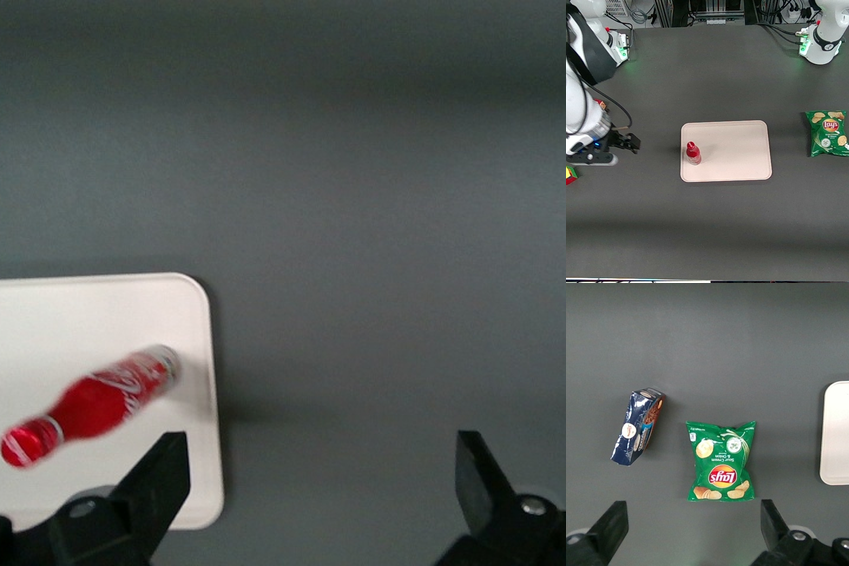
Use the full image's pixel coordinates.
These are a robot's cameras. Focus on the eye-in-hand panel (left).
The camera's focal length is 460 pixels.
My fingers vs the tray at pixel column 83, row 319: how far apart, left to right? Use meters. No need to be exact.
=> left: 0.26 meters
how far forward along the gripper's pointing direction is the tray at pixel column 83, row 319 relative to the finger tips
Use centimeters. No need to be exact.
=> about 31 centimeters
